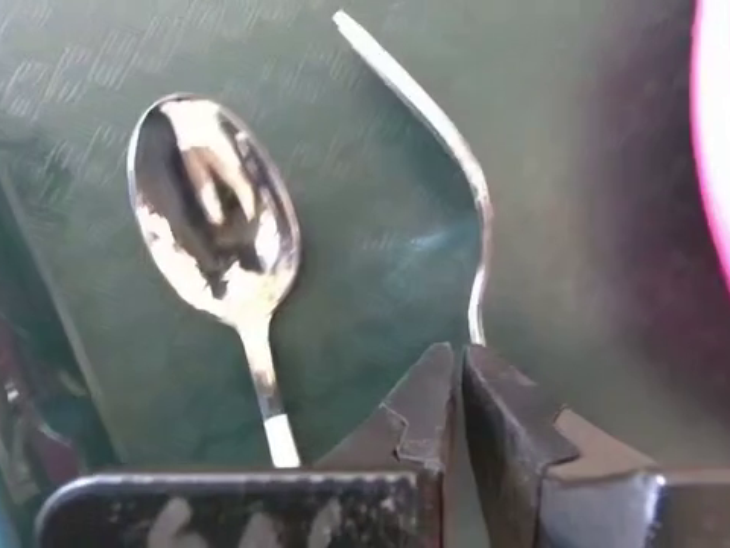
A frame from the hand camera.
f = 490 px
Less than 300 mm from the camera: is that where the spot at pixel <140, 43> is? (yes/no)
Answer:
Yes.
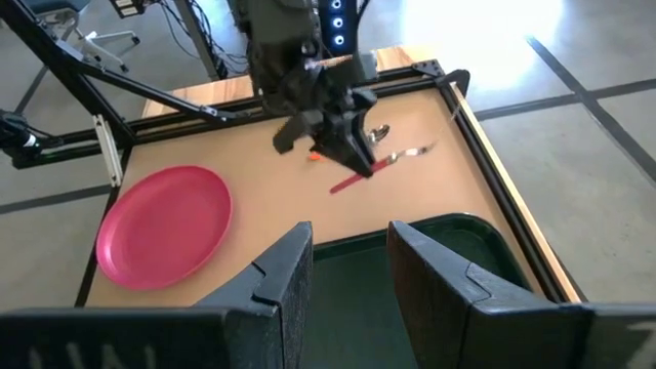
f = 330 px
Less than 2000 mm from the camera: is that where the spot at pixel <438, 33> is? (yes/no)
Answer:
No.
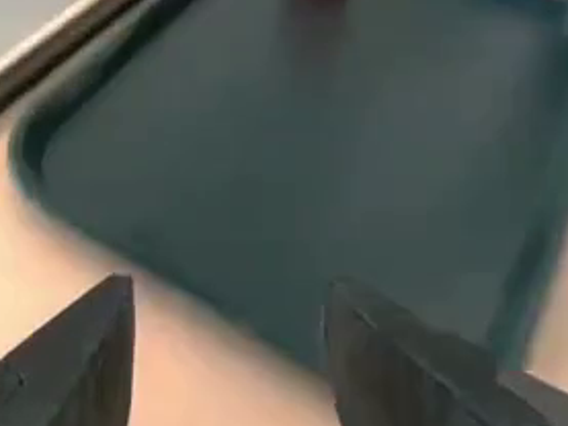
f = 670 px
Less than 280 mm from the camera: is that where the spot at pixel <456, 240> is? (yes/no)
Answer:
No.
